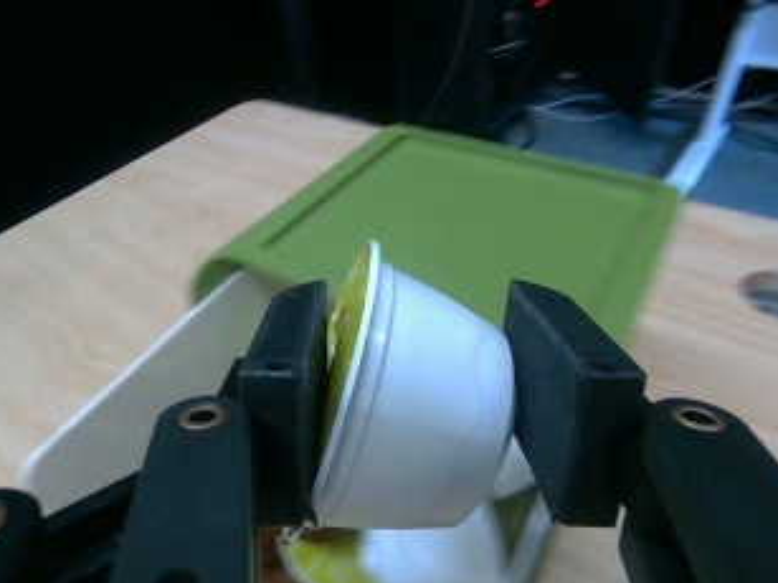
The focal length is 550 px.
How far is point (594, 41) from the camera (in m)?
1.698
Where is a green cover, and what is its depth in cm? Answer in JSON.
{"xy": [487, 214], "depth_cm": 21.6}
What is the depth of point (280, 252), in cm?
20.6
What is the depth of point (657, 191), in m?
0.213
